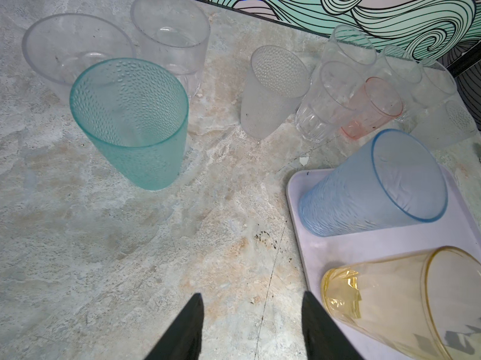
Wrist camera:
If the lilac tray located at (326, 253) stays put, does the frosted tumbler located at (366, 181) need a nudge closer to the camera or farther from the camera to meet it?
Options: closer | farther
farther
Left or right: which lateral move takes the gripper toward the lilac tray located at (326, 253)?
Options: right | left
right
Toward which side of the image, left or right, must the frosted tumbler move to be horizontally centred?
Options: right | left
left
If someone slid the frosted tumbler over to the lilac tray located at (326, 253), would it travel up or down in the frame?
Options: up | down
down
